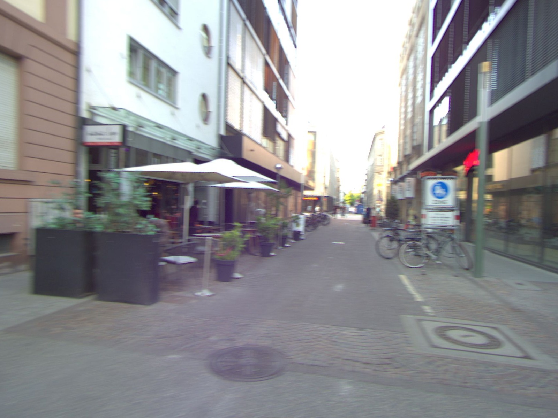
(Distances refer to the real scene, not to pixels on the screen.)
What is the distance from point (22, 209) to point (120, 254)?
11.2 ft

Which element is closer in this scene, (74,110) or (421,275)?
(421,275)

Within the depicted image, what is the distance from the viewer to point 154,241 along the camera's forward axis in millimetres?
4980

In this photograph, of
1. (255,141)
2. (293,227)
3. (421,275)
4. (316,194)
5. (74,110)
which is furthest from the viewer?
(316,194)

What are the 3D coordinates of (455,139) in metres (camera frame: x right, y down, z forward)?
(6.65, -2.53, 13.02)

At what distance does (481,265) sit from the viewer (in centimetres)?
836

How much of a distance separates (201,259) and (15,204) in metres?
4.02

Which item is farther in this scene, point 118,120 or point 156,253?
point 118,120

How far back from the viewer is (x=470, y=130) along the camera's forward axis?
11419mm

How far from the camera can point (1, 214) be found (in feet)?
20.7

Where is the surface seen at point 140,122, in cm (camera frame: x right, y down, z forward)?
(-417, -251, 1032)

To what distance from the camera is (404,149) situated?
34.6 meters

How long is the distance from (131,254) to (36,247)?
1608 millimetres

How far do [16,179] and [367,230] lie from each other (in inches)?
712

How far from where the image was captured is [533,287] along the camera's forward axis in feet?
20.7

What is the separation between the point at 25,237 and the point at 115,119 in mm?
3908

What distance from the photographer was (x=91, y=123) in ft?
26.4

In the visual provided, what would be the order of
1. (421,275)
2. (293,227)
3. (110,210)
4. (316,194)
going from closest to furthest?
(110,210) < (421,275) < (293,227) < (316,194)

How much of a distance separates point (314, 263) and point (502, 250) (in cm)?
680

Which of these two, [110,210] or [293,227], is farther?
[293,227]

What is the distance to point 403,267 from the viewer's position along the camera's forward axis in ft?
27.2

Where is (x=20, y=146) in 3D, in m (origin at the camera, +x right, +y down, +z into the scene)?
(-5.15, -1.19, 6.79)

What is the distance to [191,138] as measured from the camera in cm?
1402
